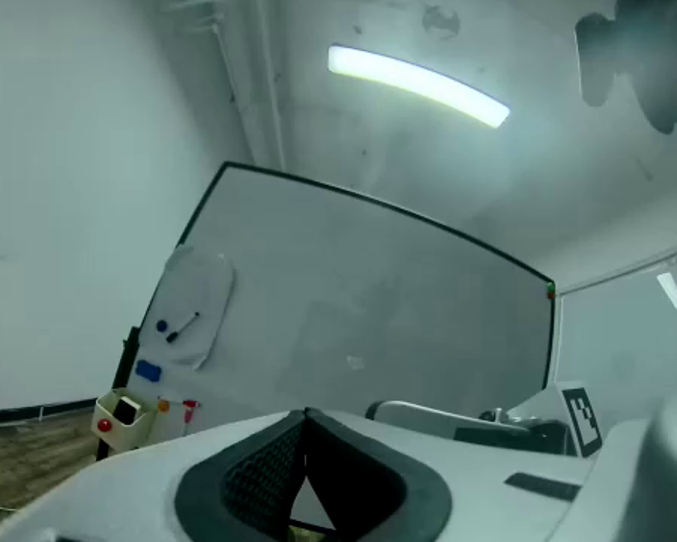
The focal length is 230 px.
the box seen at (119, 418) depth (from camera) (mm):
290
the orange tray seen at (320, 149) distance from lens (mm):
Can't see any orange tray.
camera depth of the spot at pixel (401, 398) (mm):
492
